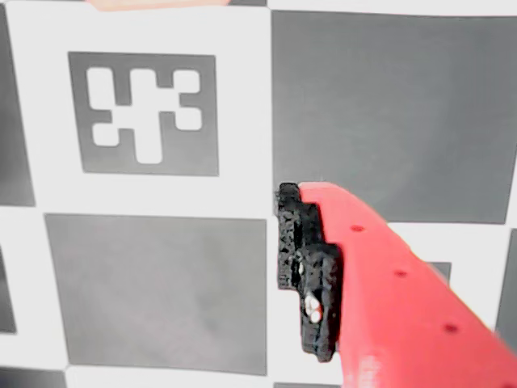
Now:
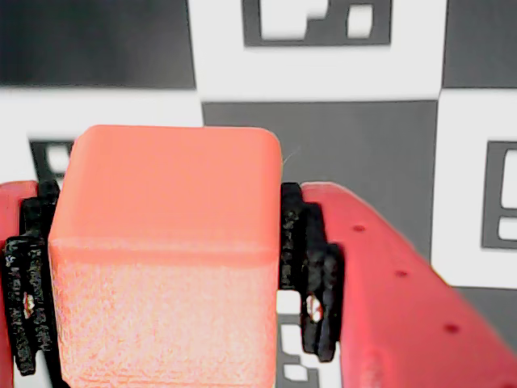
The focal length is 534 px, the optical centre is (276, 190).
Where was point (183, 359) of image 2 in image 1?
out of view
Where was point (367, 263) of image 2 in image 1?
moved
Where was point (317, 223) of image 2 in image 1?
on the gripper
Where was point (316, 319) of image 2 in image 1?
moved
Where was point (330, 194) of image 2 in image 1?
moved
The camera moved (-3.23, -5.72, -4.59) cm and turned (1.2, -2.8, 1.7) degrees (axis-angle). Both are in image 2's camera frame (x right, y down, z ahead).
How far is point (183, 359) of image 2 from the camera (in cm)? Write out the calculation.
In image 1: out of view, so can't triangulate
Estimated depth ≈ 10.4 cm
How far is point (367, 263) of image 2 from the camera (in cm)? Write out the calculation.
In image 1: it moved, so can't triangulate
Estimated depth ≈ 9.6 cm
